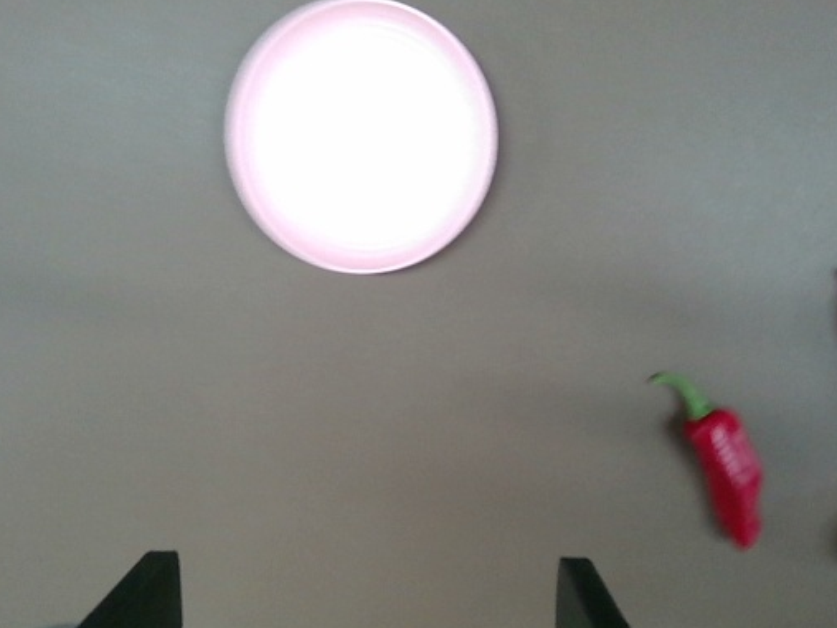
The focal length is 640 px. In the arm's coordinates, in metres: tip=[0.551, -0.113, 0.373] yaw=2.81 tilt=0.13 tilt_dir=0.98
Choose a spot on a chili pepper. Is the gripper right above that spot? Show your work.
Chili pepper: at (714, 430)
Spot straight below the gripper: (412, 327)
Gap right in the picture ≈ 0.244 m
Gap up in the picture ≈ -0.082 m
Picture right, in the arm's axes = (cos(yaw), sin(yaw)) = (cos(2.81), sin(2.81)) = (-0.946, 0.326)
Picture up, in the arm's axes = (-sin(yaw), cos(yaw)) = (-0.326, -0.946)
Move = gap right × picture right + gap up × picture up = 0.244 × (-0.946, 0.326) + (-0.082) × (-0.326, -0.946) = (-0.204, 0.157) m
New position = tip + move = (0.551, -0.113) + (-0.204, 0.157) = (0.347, 0.044) m
Distance to move = √((-0.204)² + 0.157²) = 0.257 m
Lined up (within 0.02 m)? 0.257 ≥ 0.02, so no
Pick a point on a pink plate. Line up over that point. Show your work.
Pink plate: at (362, 113)
Spot straight below the gripper: (412, 327)
Gap right in the picture ≈ -0.036 m
Gap up in the picture ≈ 0.169 m
Picture right, in the arm's axes = (cos(yaw), sin(yaw)) = (cos(2.81), sin(2.81)) = (-0.946, 0.326)
Picture up, in the arm's axes = (-sin(yaw), cos(yaw)) = (-0.326, -0.946)
Move = gap right × picture right + gap up × picture up = -0.036 × (-0.946, 0.326) + 0.169 × (-0.326, -0.946) = (-0.021, -0.172) m
New position = tip + move = (0.551, -0.113) + (-0.021, -0.172) = (0.530, -0.285) m
Distance to move = √((-0.021)² + (-0.172)²) = 0.173 m
Already lined up (within 0.02 m)? 0.173 ≥ 0.02, so no
